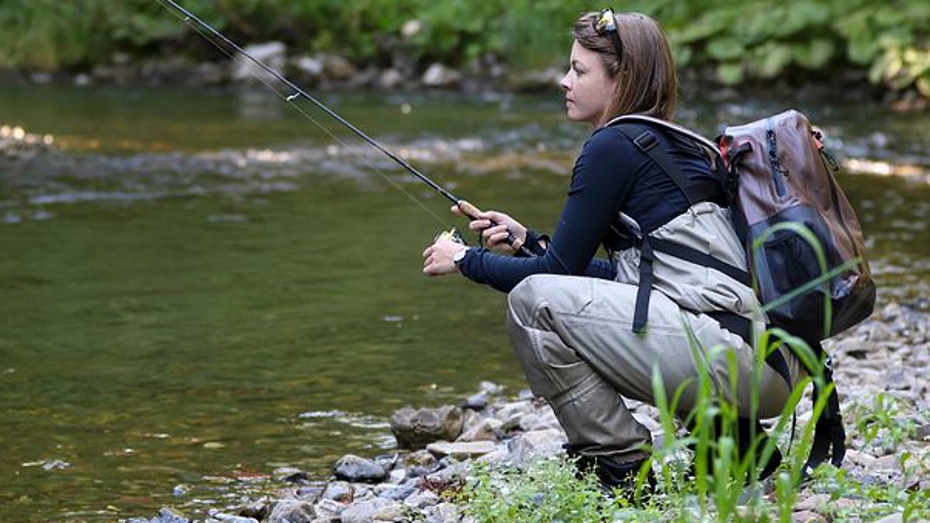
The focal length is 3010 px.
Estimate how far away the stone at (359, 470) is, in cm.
879.1
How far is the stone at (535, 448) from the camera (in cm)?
838.0
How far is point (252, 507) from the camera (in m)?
8.217
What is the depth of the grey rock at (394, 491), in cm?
827.0
